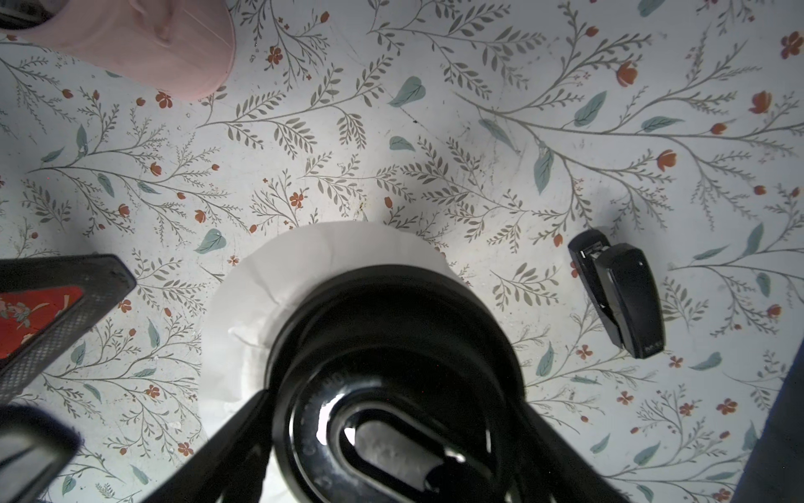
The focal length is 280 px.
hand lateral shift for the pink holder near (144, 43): 153 millimeters left
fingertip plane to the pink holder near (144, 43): 142 millimeters
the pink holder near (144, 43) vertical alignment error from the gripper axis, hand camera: 115 millimeters up
